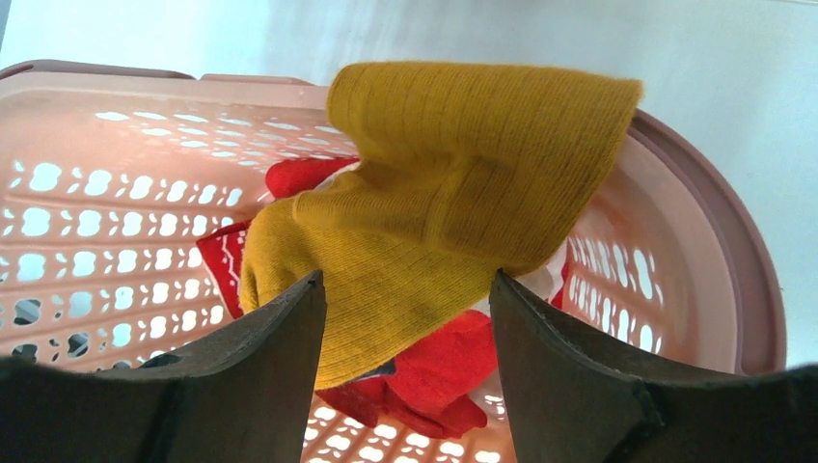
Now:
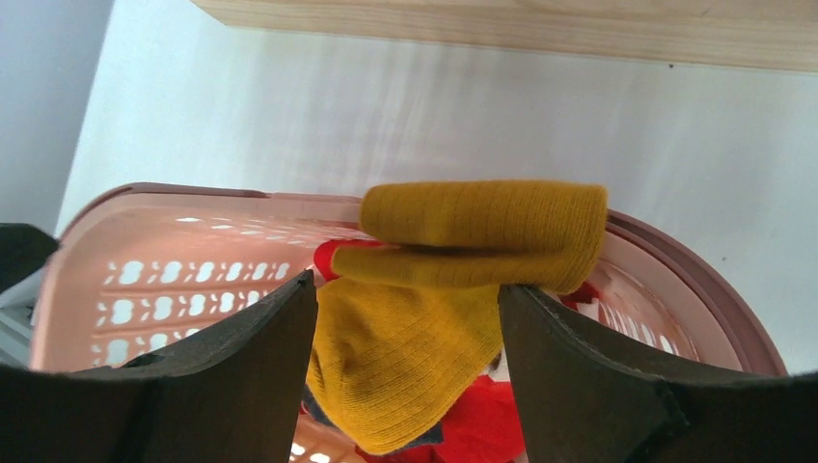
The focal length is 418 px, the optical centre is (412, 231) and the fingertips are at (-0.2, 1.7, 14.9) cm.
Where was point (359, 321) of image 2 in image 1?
[306, 249]
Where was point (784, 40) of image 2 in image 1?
out of view
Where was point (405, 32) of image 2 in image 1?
out of view
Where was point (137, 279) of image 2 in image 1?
[54, 186]
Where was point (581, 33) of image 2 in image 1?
out of view
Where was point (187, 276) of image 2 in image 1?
[119, 190]
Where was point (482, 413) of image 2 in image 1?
[439, 345]
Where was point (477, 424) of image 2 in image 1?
[433, 357]
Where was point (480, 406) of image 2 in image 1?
[437, 339]
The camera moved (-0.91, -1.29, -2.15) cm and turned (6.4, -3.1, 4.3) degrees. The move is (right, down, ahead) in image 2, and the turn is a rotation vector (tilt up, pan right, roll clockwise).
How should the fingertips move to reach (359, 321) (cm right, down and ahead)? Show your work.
In image 1: (306, 249)
Lens distortion: small
Corrected for the turn = (306, 249) rotated by (-6.4, 3.1, -4.3) degrees = (332, 303)
Parallax in x = 332 - 359 = -27 px
Pixels from centre = 332 - 412 = -80 px
Depth = (focal length · move right - pixels from centre · move ahead) / parallax = (418 · (-0.91) - (-80) · (-2.15)) / (-27) = (-380.38 - 172) / (-27) = -552.38 / (-27) = 20.5 cm
Right of the camera = (x - centre x) · depth / focal length = (359 - 412) · 20.5 / 418 = -2.6 cm
Down from the camera = (y - centre y) · depth / focal length = (321 - 231) · 20.5 / 418 = 4.4 cm
From the fingertips = (right, down, depth) - fingertips = (-2.6, 4.4, 20.5) - (-0.2, 1.7, 14.9) = (-2.4, 2.7, 5.6) cm
Is that point where the fingertips would close? no
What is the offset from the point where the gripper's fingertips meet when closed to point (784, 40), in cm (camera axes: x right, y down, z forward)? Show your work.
In image 1: out of view, so can't triangulate
Depth ≈ 22.0 cm
Right of the camera ≈ 19.9 cm
Down from the camera ≈ -10.2 cm
From the fingertips = (right, down, depth) - fingertips = (19.9, -10.2, 22.0) - (-0.2, 1.7, 14.9) = (20.1, -11.9, 7.1) cm
Is that point where the fingertips would close? no
